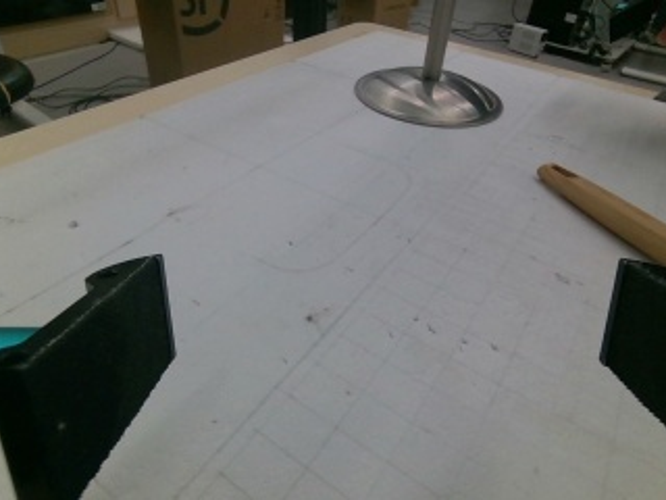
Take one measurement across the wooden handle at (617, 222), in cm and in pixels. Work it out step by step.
Physical size ≈ 2.1 cm
Endpoints: (612, 232), (629, 204)
Apparent size = √((629 - 612)² + (232 - 204)²) = 33 px
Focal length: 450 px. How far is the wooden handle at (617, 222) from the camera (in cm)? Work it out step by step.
Distance = focal length × physical size / apparent size = 450 × 2.1 / 33 = 28.6 cm
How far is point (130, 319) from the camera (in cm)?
7.7
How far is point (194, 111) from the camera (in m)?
0.39
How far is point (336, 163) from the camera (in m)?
0.34
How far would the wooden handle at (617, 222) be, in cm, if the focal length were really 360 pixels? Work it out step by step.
Distance = focal length × physical size / apparent size = 360 × 2.1 / 33 = 22.9 cm
